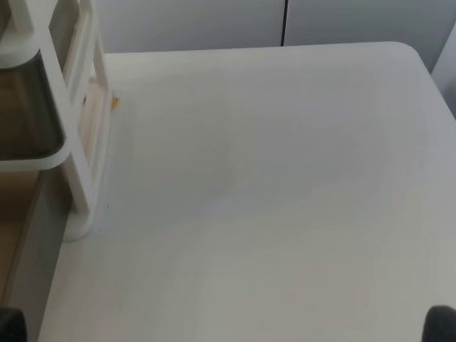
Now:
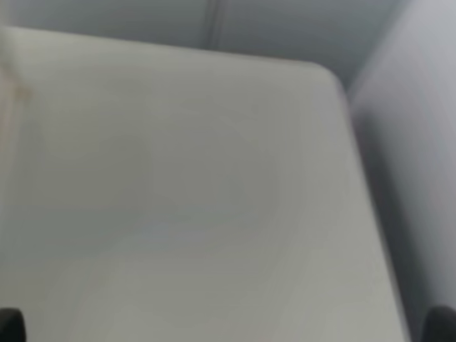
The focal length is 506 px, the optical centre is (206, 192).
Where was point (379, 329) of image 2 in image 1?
out of view
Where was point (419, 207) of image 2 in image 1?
out of view
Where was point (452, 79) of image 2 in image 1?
out of view
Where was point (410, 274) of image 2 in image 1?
out of view
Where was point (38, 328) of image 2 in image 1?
on the gripper
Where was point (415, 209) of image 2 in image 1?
out of view
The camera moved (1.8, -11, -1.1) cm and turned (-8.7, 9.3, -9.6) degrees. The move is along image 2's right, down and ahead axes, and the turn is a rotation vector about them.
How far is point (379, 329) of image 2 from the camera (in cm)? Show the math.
Same point in image 1: out of view, so can't triangulate
Depth by eye ≈ 49.9 cm
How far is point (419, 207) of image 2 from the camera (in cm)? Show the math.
Same point in image 1: out of view, so can't triangulate
Depth by eye ≈ 59.1 cm
